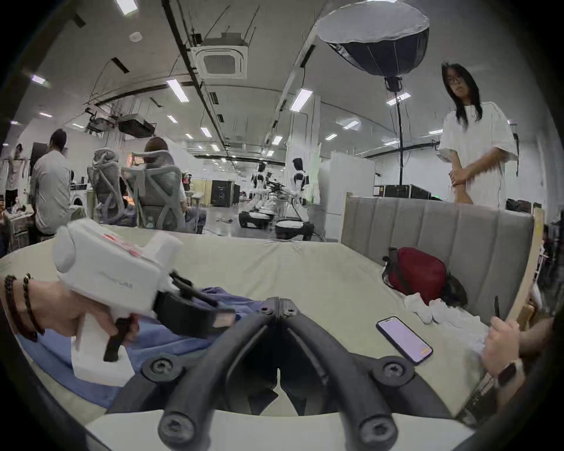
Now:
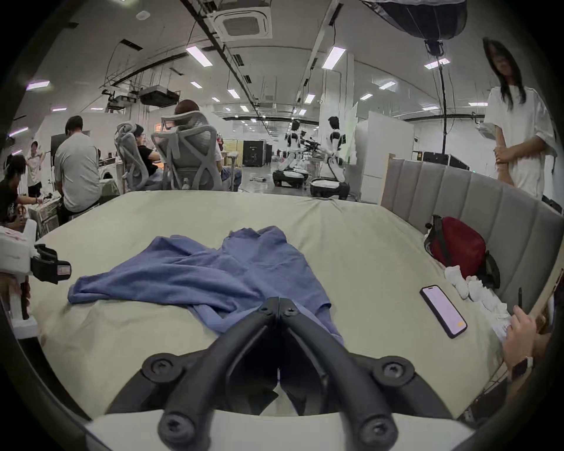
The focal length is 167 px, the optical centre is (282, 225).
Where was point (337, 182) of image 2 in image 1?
[302, 222]
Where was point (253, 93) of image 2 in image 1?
[225, 132]
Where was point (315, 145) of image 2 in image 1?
[279, 187]
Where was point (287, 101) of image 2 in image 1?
[256, 142]
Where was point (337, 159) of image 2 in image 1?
[300, 200]
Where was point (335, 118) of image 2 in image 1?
[299, 160]
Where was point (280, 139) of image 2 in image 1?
[247, 180]
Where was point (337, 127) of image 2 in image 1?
[300, 168]
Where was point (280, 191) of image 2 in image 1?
[245, 233]
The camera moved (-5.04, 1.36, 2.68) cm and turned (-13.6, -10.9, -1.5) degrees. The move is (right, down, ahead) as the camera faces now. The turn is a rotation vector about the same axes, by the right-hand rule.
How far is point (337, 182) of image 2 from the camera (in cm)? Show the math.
In image 1: (302, 222)
Lens distortion: small
With the camera's turn undone = (302, 222) rotated by (13.6, 10.9, 1.5) degrees = (337, 181)
Shift in y = 181 − 182 = -1 px, too small to triangulate
Depth ≈ 279.7 cm
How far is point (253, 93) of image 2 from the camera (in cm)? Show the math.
In image 1: (225, 132)
Lens distortion: too large to triangulate
Depth ≈ 610.9 cm
